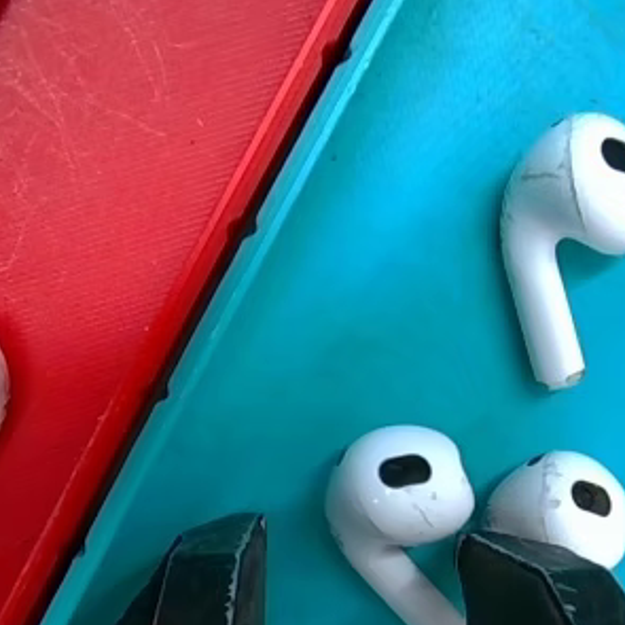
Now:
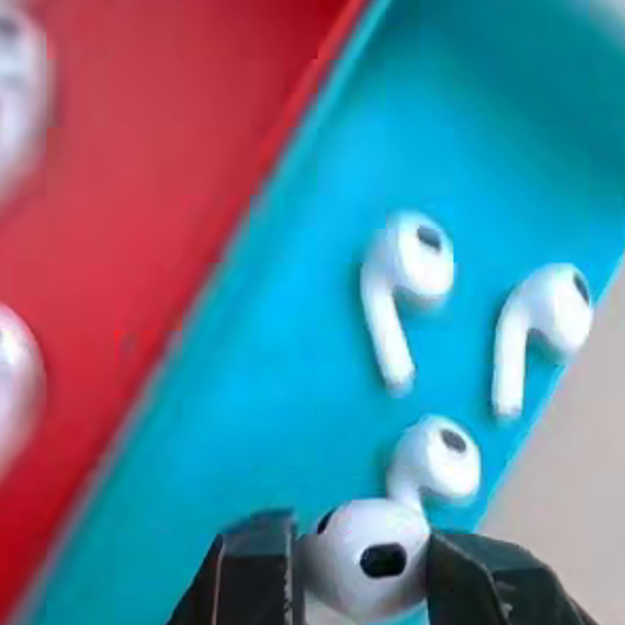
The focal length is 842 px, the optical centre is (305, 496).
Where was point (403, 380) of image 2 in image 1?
[565, 380]
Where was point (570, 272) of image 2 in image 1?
out of view
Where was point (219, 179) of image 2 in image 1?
[276, 61]
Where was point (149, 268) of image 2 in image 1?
[166, 214]
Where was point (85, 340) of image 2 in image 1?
[73, 331]
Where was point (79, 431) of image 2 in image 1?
[67, 468]
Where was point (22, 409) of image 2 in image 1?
out of view
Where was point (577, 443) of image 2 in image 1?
out of view
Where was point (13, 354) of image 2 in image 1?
out of view
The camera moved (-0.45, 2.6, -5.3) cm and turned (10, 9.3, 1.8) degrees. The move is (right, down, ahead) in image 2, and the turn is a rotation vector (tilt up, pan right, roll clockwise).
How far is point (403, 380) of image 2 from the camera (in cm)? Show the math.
Same point in image 1: (565, 380)
Lens distortion: small
Without the rotation = (565, 380) rotated by (-10, -9.3, -1.8) degrees = (418, 524)
Shift in y = 524 - 380 = 144 px
Pixels from centre = 524 - 496 = 28 px
Depth = (focal length * move down - pixels from centre * move ahead) / shift = (842 * 2.6 - 28 * (-5.3)) / 144 = (2189.2 - (-148.4)) / 144 = 2337.6 / 144 = 16.2 cm
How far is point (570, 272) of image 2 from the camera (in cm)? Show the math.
Same point in image 1: out of view, so can't triangulate
Estimated depth ~ 16.3 cm
